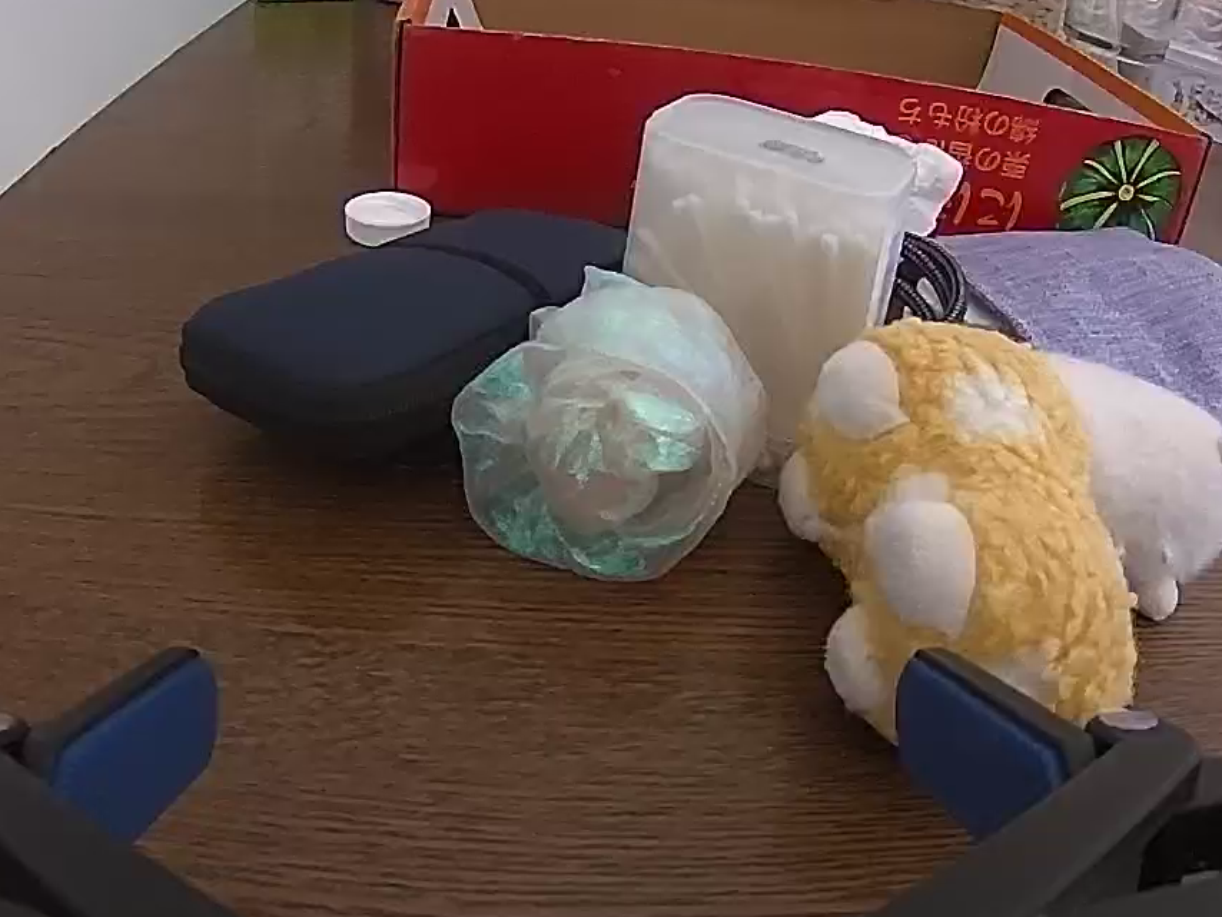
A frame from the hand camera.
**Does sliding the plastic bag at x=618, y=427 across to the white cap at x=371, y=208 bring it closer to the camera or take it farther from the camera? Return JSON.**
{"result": "farther"}

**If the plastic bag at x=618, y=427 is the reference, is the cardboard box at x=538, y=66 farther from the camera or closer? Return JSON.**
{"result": "farther"}

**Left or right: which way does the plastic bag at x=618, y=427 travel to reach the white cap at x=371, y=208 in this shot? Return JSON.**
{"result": "left"}

